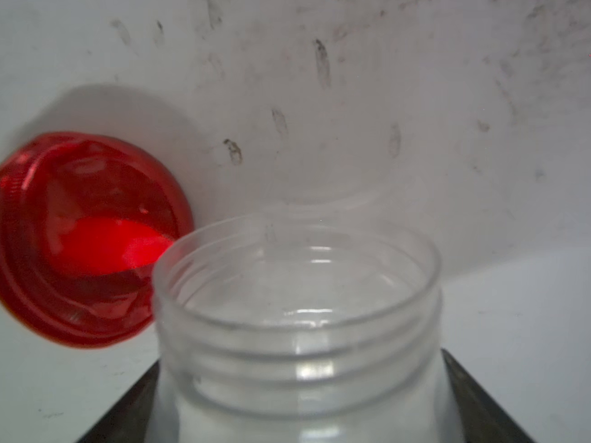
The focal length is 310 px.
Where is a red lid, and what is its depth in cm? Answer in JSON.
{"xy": [83, 210], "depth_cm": 10.2}
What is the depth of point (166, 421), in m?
0.085
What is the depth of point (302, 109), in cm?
10.1
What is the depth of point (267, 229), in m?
0.107
